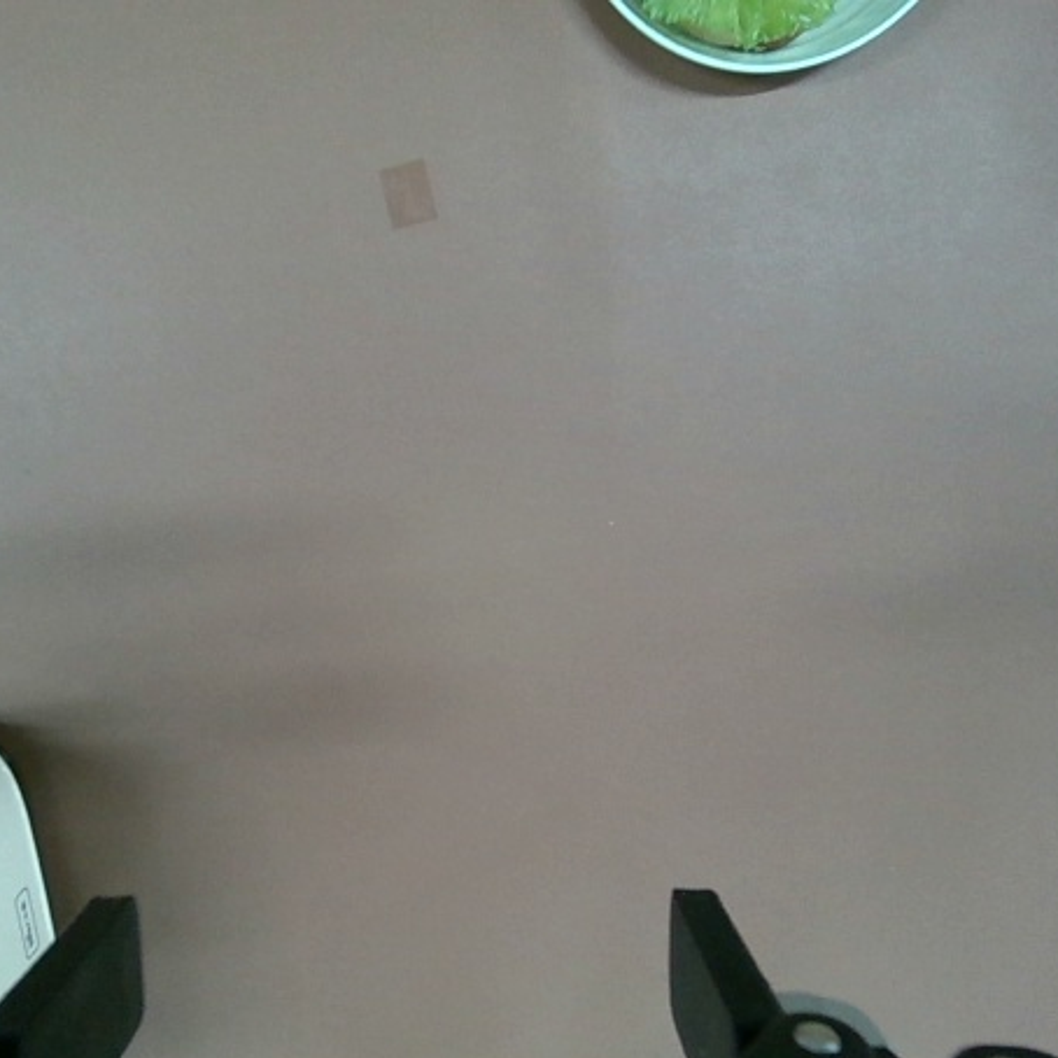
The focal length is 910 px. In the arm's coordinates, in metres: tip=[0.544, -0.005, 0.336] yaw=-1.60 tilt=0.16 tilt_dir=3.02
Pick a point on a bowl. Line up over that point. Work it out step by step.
Bowl: pixel (840, 36)
Where the gripper would land: (456, 529)
Offset right in the picture ≈ 0.186 m
Offset up in the picture ≈ 0.237 m
Picture right, in the arm's axes = (cos(yaw), sin(yaw)) = (cos(-1.60), sin(-1.60)) = (-0.029, -1.000)
Picture up, in the arm's axes = (-sin(yaw), cos(yaw)) = (1.000, -0.029)
Move = offset right × picture right + offset up × picture up = 0.186 × (-0.029, -1.000) + 0.237 × (1.000, -0.029) = (0.232, -0.193) m
Goal = tip + move = (0.544, -0.005) + (0.232, -0.193) = (0.776, -0.198) m
Distance to move = √(0.232² + (-0.193)²) = 0.302 m
Already lined up (within 0.02 m)? 0.302 ≥ 0.02, so no
